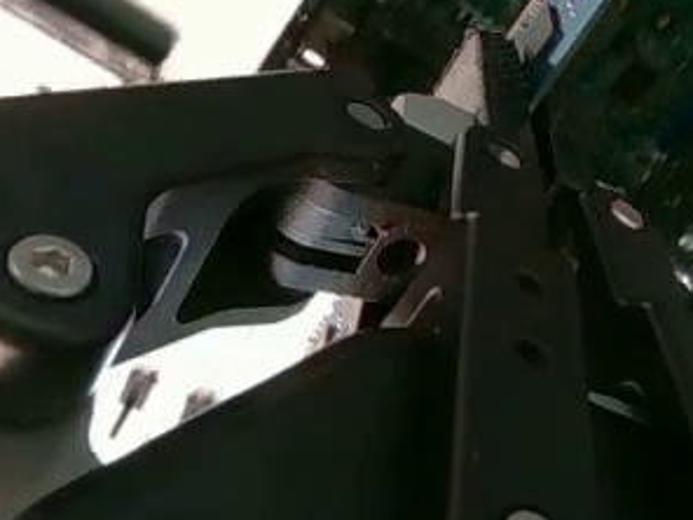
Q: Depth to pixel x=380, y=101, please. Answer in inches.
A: 4.9 in
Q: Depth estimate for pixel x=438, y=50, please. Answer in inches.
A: 15.8 in
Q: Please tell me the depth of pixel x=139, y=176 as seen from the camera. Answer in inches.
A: 3.7 in
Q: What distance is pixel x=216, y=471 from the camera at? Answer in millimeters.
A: 72 mm
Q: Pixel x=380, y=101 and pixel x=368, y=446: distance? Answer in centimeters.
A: 5.8 cm
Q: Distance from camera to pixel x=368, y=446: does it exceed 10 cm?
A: Nope
